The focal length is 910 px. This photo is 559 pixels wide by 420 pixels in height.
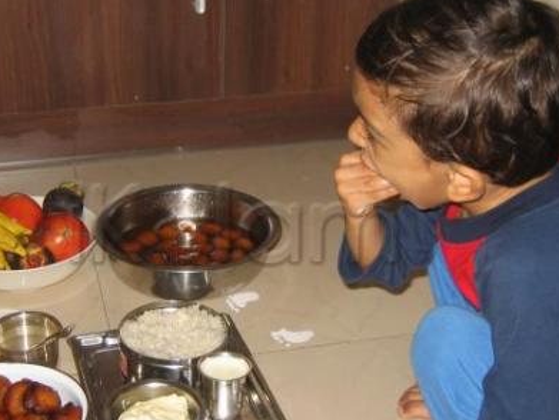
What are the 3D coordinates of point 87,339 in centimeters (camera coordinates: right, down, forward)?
(-33, 22, 154)

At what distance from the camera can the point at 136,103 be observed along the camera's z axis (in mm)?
2277

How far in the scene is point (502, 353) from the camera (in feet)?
3.27

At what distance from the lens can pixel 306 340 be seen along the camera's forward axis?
5.29 ft

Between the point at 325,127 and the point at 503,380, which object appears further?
the point at 325,127

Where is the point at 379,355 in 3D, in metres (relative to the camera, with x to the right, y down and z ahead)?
(0.17, 0.25, 1.59)

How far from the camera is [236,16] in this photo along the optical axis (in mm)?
2245

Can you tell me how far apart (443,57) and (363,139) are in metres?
0.17

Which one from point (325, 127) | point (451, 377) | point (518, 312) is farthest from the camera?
point (325, 127)

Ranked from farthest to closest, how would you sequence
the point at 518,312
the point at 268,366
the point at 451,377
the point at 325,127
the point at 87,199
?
the point at 325,127, the point at 87,199, the point at 268,366, the point at 451,377, the point at 518,312

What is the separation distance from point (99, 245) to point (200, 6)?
78 cm

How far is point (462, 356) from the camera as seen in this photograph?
114 centimetres

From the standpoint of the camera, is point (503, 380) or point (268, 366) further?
point (268, 366)

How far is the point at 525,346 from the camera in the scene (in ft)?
3.20

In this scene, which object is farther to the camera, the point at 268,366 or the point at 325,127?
the point at 325,127

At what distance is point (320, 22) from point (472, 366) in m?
1.37

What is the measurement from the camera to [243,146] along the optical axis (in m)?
2.41

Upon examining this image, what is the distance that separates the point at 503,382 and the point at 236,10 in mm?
1459

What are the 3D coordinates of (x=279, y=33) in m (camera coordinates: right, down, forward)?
(0.00, -0.45, 2.30)

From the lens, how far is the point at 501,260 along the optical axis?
3.31 feet

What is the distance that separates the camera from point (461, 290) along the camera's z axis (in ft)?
3.93

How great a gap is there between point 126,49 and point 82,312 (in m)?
0.80

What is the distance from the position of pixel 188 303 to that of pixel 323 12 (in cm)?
107
